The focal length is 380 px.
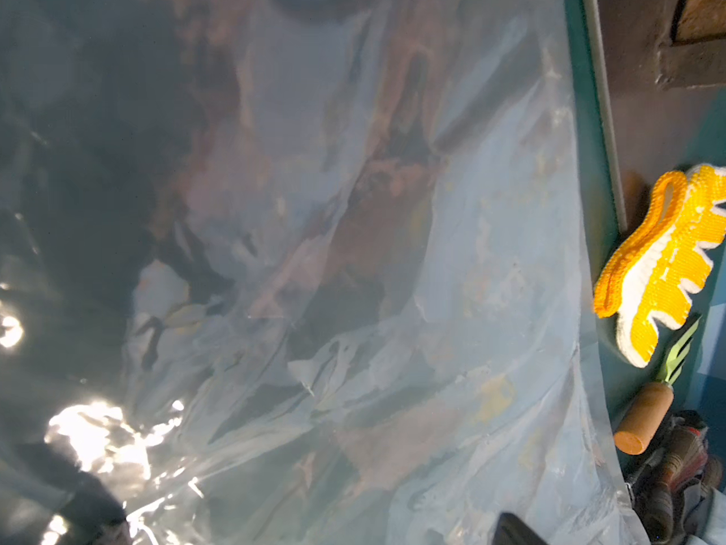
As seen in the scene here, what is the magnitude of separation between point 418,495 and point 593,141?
15.5cm

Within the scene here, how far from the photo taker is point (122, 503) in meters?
0.079

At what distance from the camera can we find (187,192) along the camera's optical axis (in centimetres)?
7.1

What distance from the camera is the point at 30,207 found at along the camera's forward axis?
2.21 inches

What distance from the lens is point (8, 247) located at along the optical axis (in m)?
0.056

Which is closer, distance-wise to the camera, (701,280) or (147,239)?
(147,239)

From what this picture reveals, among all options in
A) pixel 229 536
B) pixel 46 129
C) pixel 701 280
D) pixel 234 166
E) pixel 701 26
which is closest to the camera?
pixel 46 129

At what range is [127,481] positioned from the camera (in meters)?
0.078

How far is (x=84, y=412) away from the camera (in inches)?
2.72

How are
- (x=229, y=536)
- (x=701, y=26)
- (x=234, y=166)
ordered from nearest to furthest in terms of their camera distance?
1. (x=234, y=166)
2. (x=229, y=536)
3. (x=701, y=26)

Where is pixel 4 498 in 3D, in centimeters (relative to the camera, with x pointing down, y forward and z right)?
(4.1, 6.3, -7.0)

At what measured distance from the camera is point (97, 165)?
0.061 metres

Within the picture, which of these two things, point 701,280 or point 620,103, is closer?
point 620,103

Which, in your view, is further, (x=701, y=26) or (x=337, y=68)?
(x=701, y=26)

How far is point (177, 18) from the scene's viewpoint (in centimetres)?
6.3

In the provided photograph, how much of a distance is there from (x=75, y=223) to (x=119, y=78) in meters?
0.024

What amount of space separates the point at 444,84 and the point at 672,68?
5.33 inches

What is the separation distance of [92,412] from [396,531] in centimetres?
13.0

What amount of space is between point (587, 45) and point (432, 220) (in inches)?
3.51

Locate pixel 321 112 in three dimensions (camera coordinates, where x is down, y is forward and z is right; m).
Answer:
(-0.033, 0.085, -0.010)

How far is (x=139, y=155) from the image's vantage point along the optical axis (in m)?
0.065

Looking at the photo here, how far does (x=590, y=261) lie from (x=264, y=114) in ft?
0.603

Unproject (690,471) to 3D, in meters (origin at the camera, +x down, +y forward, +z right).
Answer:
(0.196, 0.438, 0.338)
